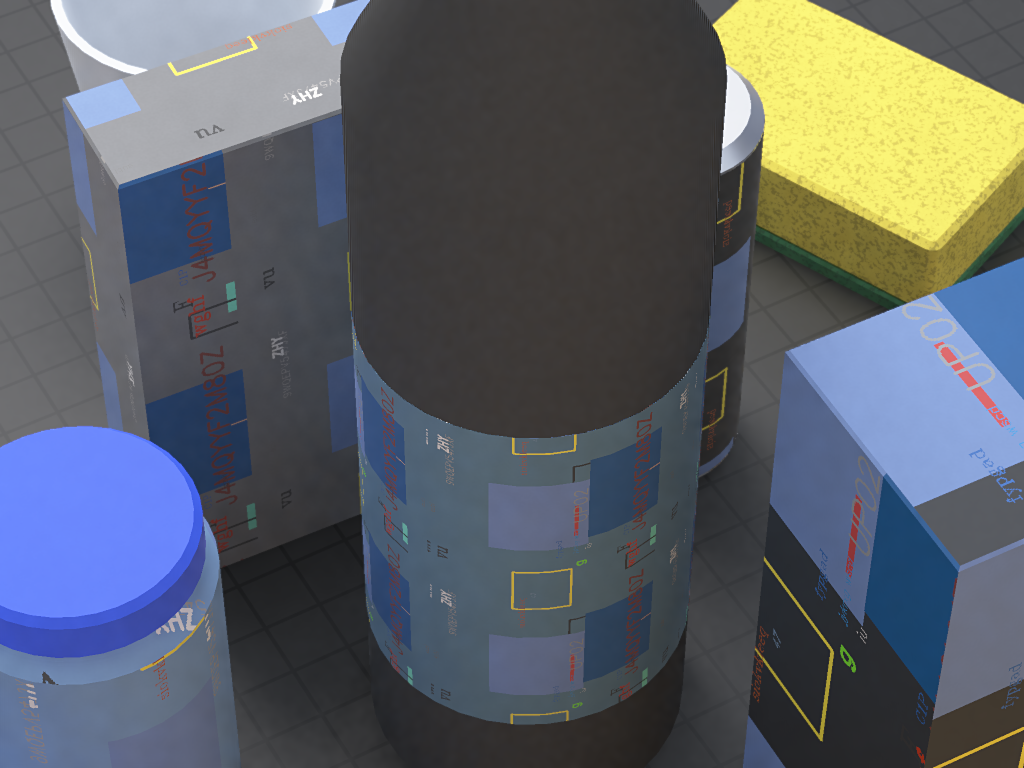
Prompt: Give an estimate of the distance between the point at (23, 63) and the point at (139, 695). Measure in cm.
Response: 36.1 cm

Prompt: depth from camera for the point at (93, 215)
Measure in cm.
Response: 81.8 cm

Prompt: Which is nearer in depth, the point at (705, 509) or the point at (938, 680)?
Response: The point at (938, 680)

Prompt: Distance from the point at (546, 741) to the point at (829, 13)? Measure in cm.
Response: 30.2 cm

Prompt: Which one's further back, the point at (829, 13) or the point at (546, 741)?
Response: The point at (829, 13)

Prompt: quick check: the point at (23, 63) or the point at (139, 695) closer to cam?
Response: The point at (139, 695)

Prompt: Could you work out the distance between the point at (938, 680) and the point at (93, 215)? Measure in cm.
Response: 26.1 cm

